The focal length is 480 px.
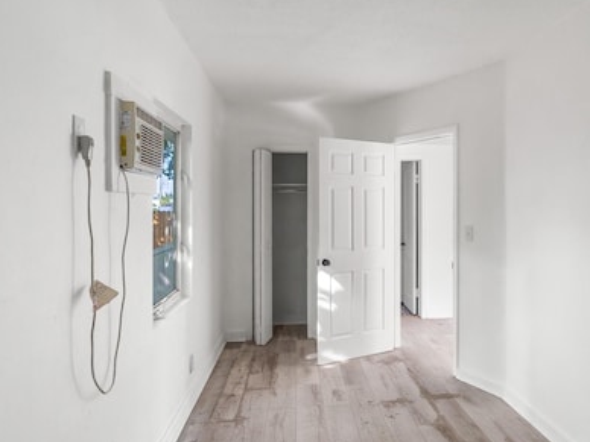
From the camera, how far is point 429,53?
315 centimetres

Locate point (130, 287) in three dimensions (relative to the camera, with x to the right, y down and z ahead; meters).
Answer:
(-0.70, 0.29, 2.18)

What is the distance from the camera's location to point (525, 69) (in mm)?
2897

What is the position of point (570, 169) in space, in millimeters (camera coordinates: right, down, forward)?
(1507, -283, 2426)

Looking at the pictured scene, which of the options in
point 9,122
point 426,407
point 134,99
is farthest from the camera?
point 426,407

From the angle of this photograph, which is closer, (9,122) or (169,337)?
(9,122)

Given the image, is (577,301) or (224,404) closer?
(577,301)

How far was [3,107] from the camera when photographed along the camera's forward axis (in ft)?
4.16

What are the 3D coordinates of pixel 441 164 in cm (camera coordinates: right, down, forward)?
(175, -67, 549)

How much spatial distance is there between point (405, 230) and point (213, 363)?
3090 mm

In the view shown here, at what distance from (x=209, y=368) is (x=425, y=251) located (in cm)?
282

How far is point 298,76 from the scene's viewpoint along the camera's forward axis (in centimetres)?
383

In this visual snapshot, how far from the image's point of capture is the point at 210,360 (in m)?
4.07

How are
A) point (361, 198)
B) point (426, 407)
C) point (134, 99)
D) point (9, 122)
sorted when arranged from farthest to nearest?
point (361, 198) → point (426, 407) → point (134, 99) → point (9, 122)

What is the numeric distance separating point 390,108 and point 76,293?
3473mm

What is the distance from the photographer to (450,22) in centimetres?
259

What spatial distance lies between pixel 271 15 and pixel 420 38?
932mm

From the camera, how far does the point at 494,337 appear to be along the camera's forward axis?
10.9 ft

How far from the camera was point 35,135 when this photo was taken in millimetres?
1419

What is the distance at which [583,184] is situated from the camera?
2.32 m

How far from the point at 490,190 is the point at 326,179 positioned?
1.38 metres

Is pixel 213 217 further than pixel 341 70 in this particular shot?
Yes

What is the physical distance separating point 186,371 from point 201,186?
4.40 feet
